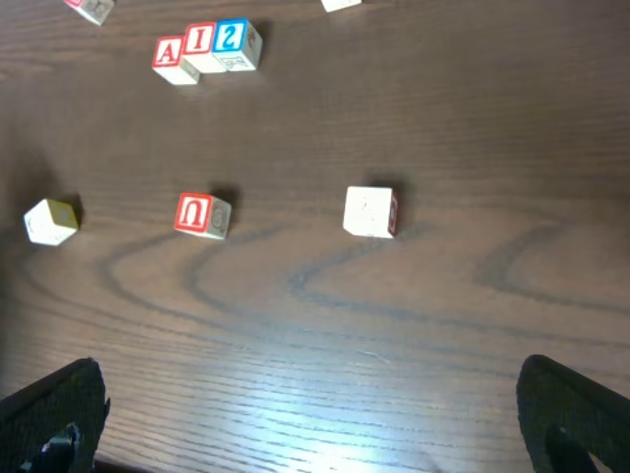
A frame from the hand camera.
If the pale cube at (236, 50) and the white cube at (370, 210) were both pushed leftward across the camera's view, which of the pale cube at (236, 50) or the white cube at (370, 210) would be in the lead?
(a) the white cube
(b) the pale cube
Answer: (b)
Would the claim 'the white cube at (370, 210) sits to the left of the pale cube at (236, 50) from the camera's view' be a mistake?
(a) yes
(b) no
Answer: (a)
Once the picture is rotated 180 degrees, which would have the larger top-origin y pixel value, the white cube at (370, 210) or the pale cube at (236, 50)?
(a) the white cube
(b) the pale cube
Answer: (b)
